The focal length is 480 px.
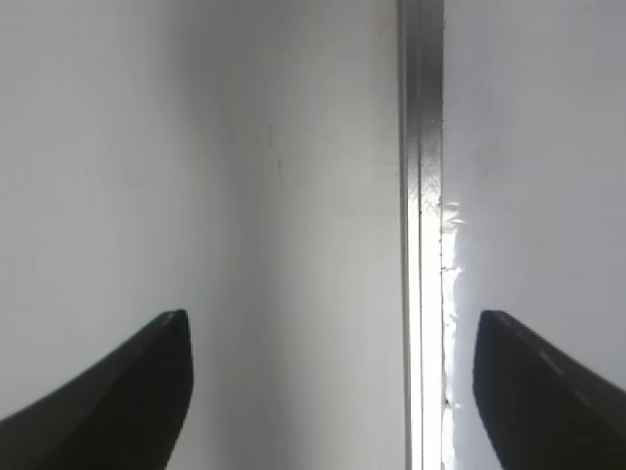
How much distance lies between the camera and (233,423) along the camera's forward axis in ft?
0.952

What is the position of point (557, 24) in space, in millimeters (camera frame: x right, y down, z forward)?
(106, -85, 212)

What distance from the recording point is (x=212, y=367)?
0.927ft

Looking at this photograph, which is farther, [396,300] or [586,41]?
[396,300]

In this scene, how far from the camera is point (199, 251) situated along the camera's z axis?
265 millimetres

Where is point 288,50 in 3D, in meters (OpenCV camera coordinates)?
(-0.012, -0.081, 0.232)

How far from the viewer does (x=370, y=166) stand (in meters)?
0.241

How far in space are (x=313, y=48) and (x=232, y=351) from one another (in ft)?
0.561

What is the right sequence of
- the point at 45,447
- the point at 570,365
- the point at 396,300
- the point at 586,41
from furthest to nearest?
the point at 396,300, the point at 586,41, the point at 570,365, the point at 45,447

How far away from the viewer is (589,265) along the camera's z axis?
23.6cm

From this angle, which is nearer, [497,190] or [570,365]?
[570,365]

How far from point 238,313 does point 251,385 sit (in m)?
0.045

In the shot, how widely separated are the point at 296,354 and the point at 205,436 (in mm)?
81

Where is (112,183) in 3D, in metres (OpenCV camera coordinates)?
(-0.108, -0.019, 0.261)

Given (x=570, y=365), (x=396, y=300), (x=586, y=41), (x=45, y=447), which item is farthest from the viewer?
(x=396, y=300)

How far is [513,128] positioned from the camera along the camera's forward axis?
225 mm

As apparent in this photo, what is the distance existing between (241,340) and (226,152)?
107 mm

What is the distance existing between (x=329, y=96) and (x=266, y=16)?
0.047m

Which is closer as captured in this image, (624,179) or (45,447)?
(45,447)

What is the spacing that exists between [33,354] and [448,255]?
0.252 metres

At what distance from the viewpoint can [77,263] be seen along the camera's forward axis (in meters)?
0.276

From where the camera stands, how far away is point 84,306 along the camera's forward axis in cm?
28.2

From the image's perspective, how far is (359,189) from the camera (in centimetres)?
24.5
